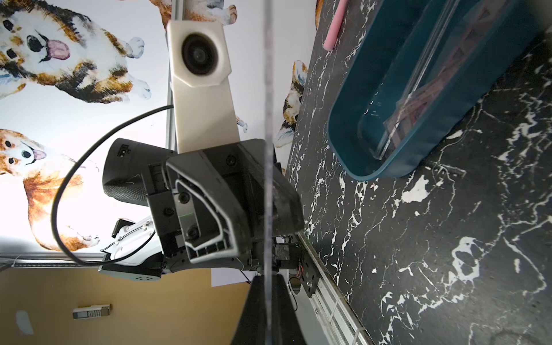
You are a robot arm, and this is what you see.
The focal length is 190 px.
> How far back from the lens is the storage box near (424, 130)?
0.212 m
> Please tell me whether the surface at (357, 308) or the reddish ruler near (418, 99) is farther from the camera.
the surface at (357, 308)
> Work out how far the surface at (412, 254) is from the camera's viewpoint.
0.256 m
